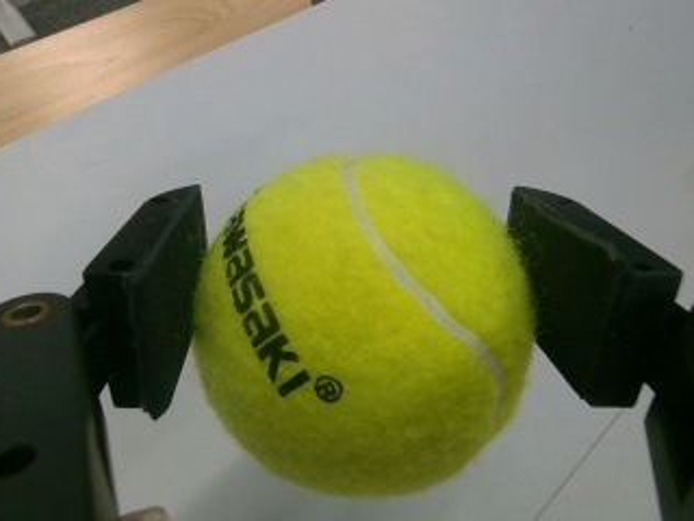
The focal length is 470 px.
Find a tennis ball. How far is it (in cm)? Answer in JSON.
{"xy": [365, 311], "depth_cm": 7.8}
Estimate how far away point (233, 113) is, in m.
0.27
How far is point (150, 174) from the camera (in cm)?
24.7
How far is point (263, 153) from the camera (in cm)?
26.1
